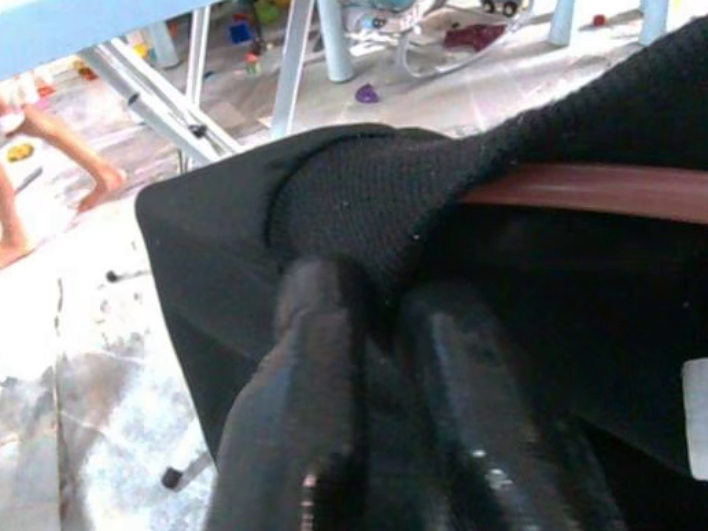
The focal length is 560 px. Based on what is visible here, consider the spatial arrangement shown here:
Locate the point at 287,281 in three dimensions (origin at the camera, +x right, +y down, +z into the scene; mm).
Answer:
(-10, 2, 82)

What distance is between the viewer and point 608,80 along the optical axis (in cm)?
6.8

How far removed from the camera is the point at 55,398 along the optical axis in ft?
3.409

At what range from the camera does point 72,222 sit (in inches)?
56.42

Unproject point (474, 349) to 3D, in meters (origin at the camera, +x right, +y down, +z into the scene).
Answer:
(0.014, 0.010, 0.066)

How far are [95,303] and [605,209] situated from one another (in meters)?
1.279

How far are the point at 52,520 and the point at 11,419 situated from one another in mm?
244

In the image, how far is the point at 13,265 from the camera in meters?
1.344

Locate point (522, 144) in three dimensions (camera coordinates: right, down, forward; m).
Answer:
(0.022, -0.016, 0.072)

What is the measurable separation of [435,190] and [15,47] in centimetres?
41.4

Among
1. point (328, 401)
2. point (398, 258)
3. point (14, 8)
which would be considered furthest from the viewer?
point (14, 8)

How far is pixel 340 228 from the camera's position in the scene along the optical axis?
0.093 m

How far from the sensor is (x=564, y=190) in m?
0.072

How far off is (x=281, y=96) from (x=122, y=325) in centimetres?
67.8

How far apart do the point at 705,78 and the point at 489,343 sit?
0.042 metres

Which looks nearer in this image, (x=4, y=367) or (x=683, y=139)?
(x=683, y=139)

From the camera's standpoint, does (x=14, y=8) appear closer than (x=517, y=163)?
No

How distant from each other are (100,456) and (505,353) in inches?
40.60

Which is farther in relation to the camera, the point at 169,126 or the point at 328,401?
the point at 169,126

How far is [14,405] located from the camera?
1.043m

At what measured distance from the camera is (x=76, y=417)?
1.003 metres

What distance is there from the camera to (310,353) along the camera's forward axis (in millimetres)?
65

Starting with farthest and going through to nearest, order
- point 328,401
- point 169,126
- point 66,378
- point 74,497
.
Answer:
point 66,378 > point 74,497 > point 169,126 > point 328,401
